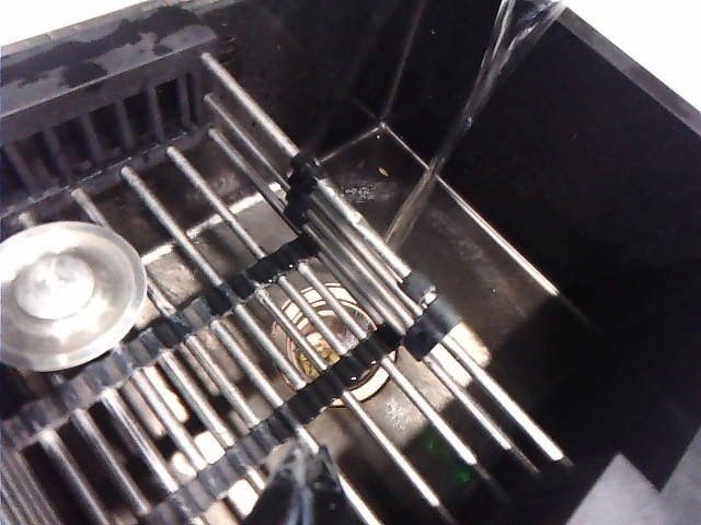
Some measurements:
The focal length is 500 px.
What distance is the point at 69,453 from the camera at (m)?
0.25 meters

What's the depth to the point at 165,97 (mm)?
304 millimeters

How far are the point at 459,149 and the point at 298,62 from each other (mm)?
192 millimeters

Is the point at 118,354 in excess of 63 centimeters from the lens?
No

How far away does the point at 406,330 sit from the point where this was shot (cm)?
29 centimeters

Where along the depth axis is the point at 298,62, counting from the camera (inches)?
16 inches

